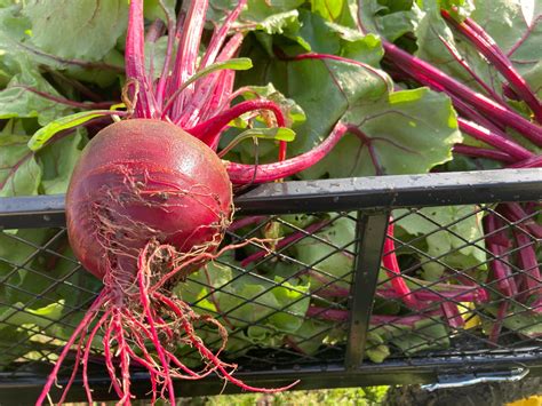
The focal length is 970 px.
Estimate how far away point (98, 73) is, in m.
0.796
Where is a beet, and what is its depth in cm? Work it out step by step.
Pixel: (145, 194)
Edges: (68, 222), (224, 167)
Size in the image = √((224 − 68)² + (222 − 167)²) = 165 px
True size ≈ 10.3 cm
Depth = focal length × true size ÷ size in the image = 970 × 10.3 ÷ 165 = 60.6 cm
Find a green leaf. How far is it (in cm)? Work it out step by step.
Pixel: (393, 136)
Edges: (301, 174), (454, 114)
Size in the image = √((454 − 301)² + (174 − 114)²) = 164 px
True size ≈ 12.8 cm
Depth = focal length × true size ÷ size in the image = 970 × 12.8 ÷ 164 = 75.7 cm
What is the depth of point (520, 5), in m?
0.843
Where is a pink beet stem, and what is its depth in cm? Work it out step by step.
Pixel: (285, 165)
Edges: (232, 182), (347, 132)
Size in the image = √((347 − 232)² + (182 − 132)²) = 125 px
True size ≈ 8.6 cm
Depth = focal length × true size ÷ size in the image = 970 × 8.6 ÷ 125 = 66.7 cm
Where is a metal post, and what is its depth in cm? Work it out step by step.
Pixel: (364, 283)
Edges: (352, 368), (374, 214)
Size in the image = √((374 − 352)² + (368 − 214)²) = 156 px
True size ≈ 11.2 cm
Depth = focal length × true size ÷ size in the image = 970 × 11.2 ÷ 156 = 69.6 cm
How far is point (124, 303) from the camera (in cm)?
60.6
